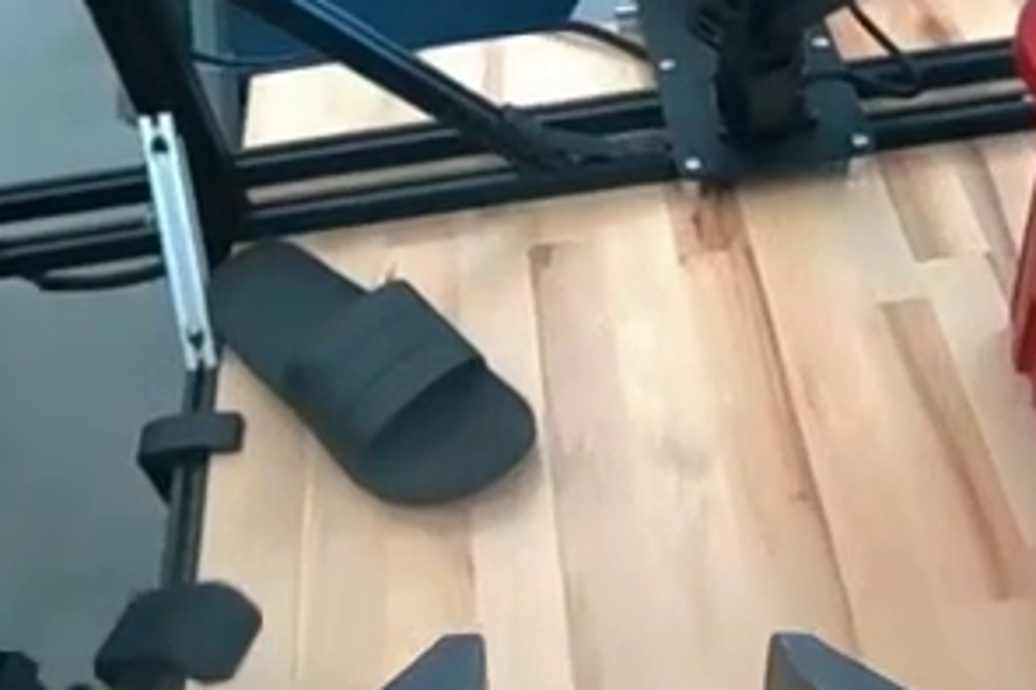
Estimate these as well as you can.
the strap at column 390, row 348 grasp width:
9.2 centimeters
